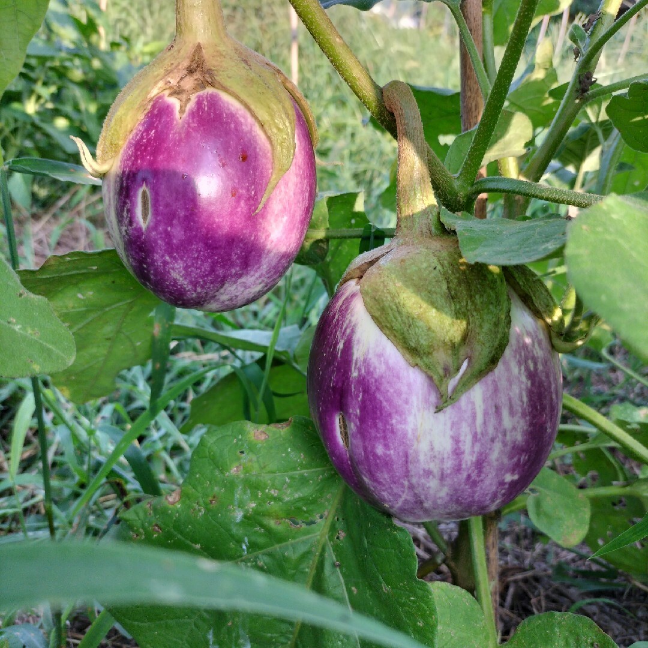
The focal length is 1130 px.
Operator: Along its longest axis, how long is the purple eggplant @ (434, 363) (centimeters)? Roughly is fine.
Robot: 15 centimeters.
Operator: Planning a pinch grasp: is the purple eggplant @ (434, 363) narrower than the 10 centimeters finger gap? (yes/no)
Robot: Yes.
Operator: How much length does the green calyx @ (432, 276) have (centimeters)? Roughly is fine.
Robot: 11 centimeters.
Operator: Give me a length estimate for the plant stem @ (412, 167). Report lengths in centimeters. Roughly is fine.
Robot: 6 centimeters.
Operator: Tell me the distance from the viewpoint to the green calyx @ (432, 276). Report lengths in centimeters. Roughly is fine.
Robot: 39 centimeters.
